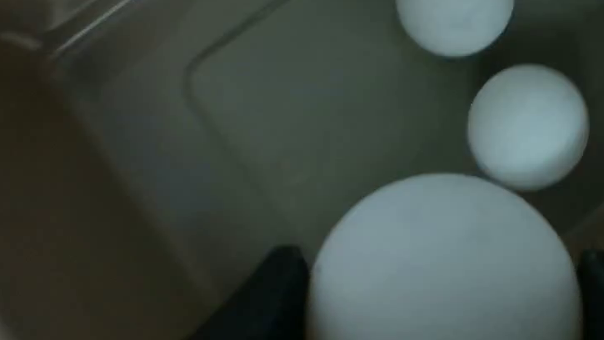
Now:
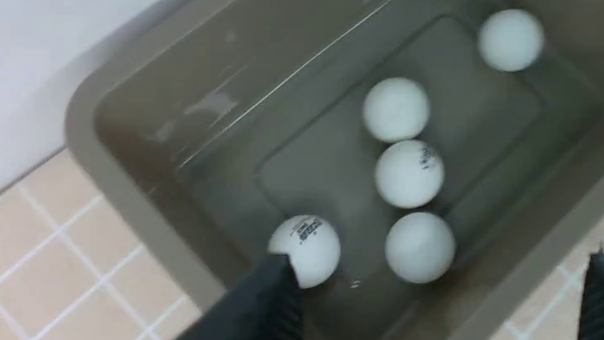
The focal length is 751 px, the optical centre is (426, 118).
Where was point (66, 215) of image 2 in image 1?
out of view
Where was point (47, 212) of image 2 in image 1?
out of view
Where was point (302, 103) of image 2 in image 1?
out of view
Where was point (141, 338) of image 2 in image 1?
out of view
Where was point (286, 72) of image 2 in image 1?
out of view
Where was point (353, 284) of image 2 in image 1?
hidden
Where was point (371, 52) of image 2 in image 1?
out of view
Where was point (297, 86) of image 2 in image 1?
out of view
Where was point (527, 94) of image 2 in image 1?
out of view
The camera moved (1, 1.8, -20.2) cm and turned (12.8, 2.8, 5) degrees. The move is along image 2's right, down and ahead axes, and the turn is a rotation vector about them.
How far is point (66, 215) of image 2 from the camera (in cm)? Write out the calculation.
Match in image 1: out of view, so can't triangulate
Depth ≈ 43.3 cm
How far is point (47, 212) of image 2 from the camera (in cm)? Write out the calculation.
Match in image 1: out of view, so can't triangulate
Depth ≈ 43.3 cm
